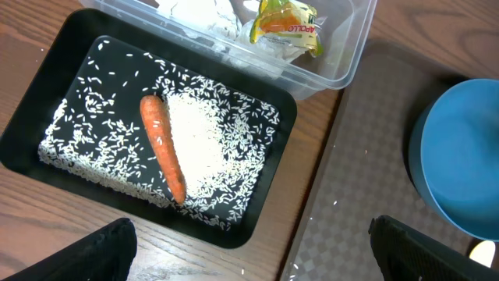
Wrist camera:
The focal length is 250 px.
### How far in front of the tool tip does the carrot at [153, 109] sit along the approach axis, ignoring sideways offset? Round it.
about 20 centimeters

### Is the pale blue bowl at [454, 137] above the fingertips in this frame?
yes

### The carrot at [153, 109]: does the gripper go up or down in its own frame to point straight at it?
down

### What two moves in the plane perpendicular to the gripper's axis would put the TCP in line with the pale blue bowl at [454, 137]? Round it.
29 centimeters right and 8 centimeters down

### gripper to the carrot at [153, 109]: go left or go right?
left

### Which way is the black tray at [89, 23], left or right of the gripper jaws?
left

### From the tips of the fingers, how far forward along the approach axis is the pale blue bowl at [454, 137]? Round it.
about 26 centimeters

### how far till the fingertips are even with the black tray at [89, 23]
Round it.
about 25 centimeters

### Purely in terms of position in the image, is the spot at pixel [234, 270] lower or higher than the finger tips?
lower

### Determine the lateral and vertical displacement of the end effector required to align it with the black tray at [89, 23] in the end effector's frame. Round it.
19 centimeters left and 7 centimeters up

